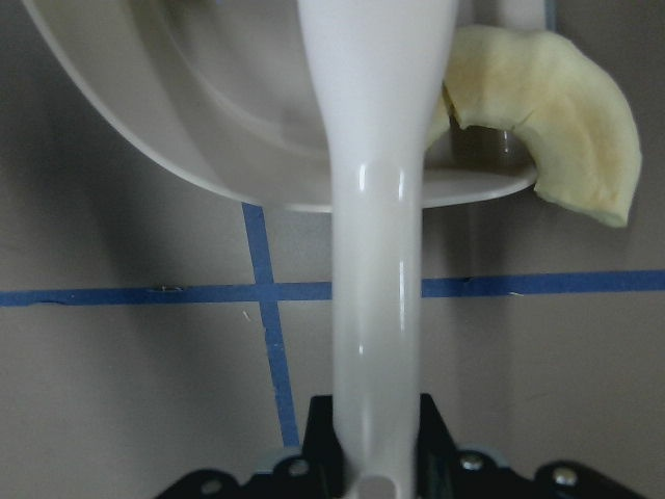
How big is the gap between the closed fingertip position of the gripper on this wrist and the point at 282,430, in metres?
0.129

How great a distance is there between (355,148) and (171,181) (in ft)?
0.445

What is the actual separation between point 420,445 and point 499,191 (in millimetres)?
106

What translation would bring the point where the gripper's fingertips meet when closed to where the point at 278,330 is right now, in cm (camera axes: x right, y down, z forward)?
(-4.1, -1.7, 9.0)

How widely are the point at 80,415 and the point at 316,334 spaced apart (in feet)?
0.547

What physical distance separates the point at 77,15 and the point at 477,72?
0.439ft

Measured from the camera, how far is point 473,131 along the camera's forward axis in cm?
19.7

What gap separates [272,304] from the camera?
24.6 cm

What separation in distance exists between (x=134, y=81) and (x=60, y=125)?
0.283 ft

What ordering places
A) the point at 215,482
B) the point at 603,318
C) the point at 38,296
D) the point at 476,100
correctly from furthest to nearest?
the point at 38,296, the point at 603,318, the point at 476,100, the point at 215,482

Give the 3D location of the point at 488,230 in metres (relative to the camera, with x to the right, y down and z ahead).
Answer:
(0.068, -0.009, 0.213)

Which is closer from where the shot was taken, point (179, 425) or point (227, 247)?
point (227, 247)

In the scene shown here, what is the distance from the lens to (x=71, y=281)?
0.861 feet

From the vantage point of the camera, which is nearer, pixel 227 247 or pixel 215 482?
pixel 215 482

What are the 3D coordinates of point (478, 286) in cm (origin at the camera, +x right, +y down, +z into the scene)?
(6.7, 1.6, 22.3)

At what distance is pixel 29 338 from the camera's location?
283mm

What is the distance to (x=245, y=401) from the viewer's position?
10.66 inches

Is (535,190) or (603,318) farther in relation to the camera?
(603,318)

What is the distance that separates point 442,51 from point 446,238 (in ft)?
0.348

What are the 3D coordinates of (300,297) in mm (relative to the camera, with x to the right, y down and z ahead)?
(-17, 23, 241)

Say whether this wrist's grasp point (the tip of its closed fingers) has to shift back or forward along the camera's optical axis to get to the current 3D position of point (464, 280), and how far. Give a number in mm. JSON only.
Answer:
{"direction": "forward", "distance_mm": 63}

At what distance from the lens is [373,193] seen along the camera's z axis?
125 mm

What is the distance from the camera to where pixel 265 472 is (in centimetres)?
11.4

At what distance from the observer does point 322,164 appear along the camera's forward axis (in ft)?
0.653

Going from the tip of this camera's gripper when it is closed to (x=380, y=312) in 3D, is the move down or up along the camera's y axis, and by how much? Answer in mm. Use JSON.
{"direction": "up", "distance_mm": 42}

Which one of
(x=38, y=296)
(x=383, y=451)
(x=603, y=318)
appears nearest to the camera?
(x=383, y=451)

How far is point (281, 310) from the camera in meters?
0.246
